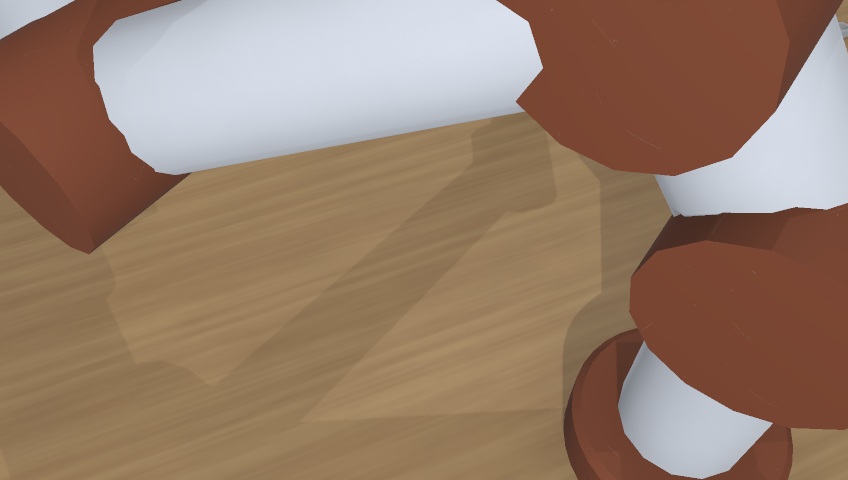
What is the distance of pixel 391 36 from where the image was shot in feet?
0.70

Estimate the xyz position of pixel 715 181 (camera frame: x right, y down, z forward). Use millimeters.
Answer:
(87, -17, 212)

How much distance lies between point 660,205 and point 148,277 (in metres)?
0.34

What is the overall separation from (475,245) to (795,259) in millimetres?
281

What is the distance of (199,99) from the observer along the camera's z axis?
24.3cm

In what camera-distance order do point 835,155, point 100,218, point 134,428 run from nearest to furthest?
point 835,155
point 100,218
point 134,428

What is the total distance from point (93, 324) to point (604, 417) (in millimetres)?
303

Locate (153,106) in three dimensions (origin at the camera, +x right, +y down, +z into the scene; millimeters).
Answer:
(-95, -47, 251)

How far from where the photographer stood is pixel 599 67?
0.633ft

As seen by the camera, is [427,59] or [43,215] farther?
[43,215]

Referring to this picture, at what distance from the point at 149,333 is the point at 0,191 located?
0.570ft

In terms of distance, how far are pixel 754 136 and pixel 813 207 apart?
0.099 ft

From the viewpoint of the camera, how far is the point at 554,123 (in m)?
0.22

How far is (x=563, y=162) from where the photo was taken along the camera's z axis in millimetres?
517

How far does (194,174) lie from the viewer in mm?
508

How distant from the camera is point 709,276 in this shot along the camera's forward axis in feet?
0.72

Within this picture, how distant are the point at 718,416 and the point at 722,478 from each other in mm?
70

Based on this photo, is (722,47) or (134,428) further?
(134,428)

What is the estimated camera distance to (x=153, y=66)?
0.809 feet

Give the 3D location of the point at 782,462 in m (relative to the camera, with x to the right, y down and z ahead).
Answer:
(0.173, 0.108, 0.345)

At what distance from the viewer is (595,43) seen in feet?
0.62

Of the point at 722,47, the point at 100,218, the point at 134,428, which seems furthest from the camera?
the point at 134,428

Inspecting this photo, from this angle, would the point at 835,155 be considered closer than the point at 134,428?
Yes
